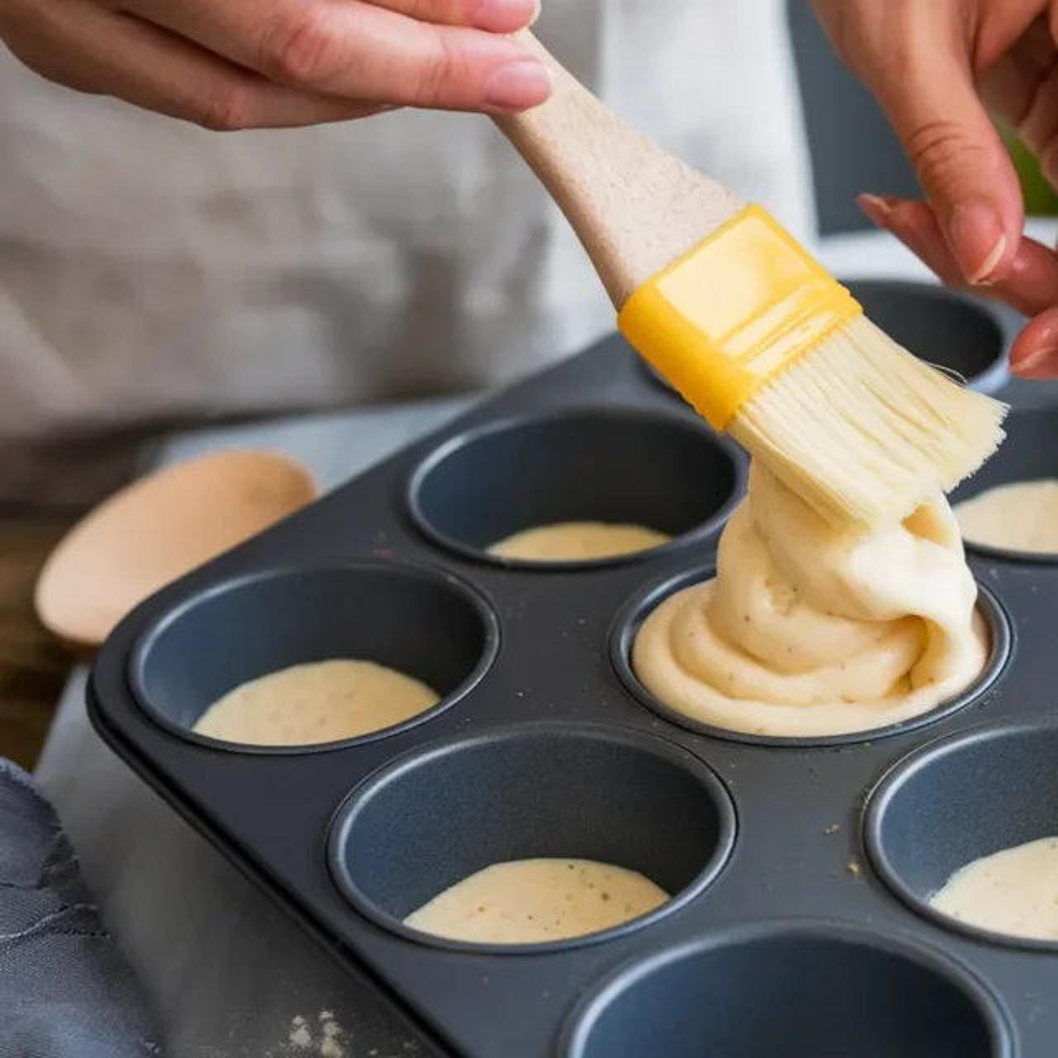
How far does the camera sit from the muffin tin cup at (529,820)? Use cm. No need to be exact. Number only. 51
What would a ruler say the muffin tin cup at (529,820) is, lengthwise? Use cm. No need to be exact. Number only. 7
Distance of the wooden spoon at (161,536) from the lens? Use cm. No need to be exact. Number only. 62
